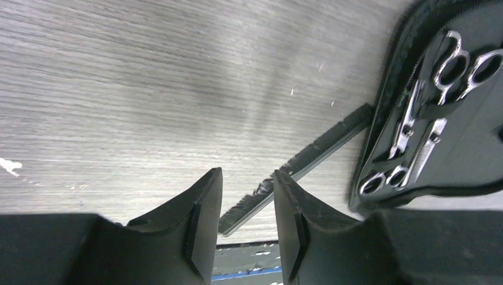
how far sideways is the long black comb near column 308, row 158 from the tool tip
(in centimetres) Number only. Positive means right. +5.0
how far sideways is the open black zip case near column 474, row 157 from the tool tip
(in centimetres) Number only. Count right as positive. +23.5
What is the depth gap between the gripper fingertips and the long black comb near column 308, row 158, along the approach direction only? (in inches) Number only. 1.7
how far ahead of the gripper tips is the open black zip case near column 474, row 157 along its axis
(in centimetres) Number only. 7.5
